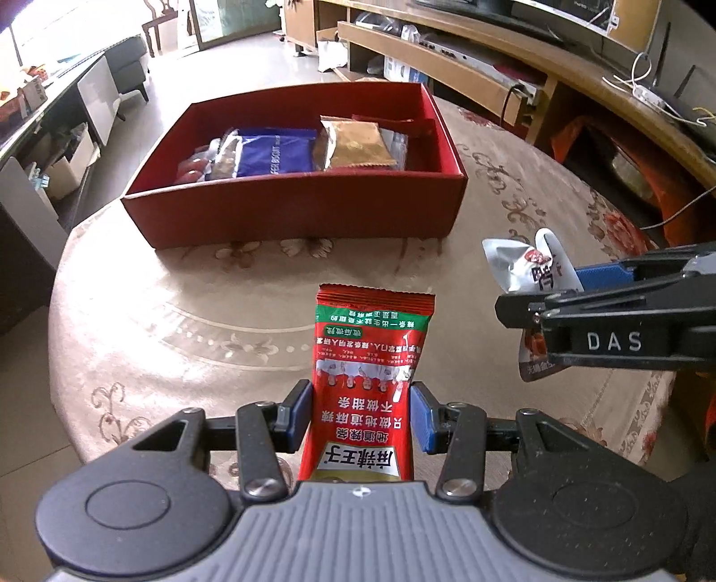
Input: Which is the more distant of the wooden TV cabinet at pixel (537, 76) and the red snack packet at pixel (368, 358)?
Options: the red snack packet | the wooden TV cabinet
Output: the wooden TV cabinet
Input: Which is the more distant of the gold packet at pixel (355, 145) and point (360, 315)?
Options: point (360, 315) | the gold packet at pixel (355, 145)
Output: the gold packet at pixel (355, 145)
Input: Which is the more distant of the silver pouch at pixel (533, 268) and point (142, 328)?
Options: the silver pouch at pixel (533, 268) | point (142, 328)
Output: point (142, 328)
Input: Which is the more distant of point (584, 211) and the blue packet at pixel (272, 152)?
Options: the blue packet at pixel (272, 152) | point (584, 211)
Output: point (584, 211)
Input: Which is the more distant of point (398, 227) and point (265, 44)?
Options: point (398, 227) | point (265, 44)
Output: point (265, 44)
